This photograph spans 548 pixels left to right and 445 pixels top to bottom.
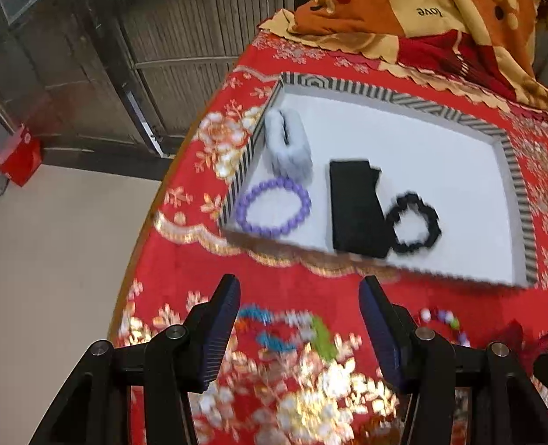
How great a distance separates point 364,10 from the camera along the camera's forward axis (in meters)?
0.365

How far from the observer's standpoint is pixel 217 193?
0.282 m

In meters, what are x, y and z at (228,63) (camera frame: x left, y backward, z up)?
(0.166, -0.796, 0.539)

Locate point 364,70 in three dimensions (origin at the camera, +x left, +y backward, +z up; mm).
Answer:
(-142, -370, 248)

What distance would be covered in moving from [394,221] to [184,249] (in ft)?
0.682

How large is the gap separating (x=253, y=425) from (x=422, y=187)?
29.5cm

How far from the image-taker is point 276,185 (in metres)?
0.274

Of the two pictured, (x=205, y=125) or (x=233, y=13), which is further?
(x=233, y=13)

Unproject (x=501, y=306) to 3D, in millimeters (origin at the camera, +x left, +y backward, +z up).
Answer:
(-242, -202, -93)

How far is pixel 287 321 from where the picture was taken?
21.6 centimetres

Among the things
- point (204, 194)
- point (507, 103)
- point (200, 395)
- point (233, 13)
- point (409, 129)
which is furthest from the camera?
point (233, 13)

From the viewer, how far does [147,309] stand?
227mm

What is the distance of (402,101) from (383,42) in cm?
17.5

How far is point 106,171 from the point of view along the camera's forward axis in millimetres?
1365

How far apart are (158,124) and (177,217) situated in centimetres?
111.6

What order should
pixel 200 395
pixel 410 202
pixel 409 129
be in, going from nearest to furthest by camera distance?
pixel 200 395, pixel 410 202, pixel 409 129

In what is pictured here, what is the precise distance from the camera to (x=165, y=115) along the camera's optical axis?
43.90 inches

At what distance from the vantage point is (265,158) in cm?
29.4

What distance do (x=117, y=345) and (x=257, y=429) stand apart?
0.487ft

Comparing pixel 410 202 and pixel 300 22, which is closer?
pixel 410 202

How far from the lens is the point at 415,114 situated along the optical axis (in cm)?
30.3

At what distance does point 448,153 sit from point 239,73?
31.5cm

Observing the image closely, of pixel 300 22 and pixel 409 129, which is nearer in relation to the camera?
pixel 409 129
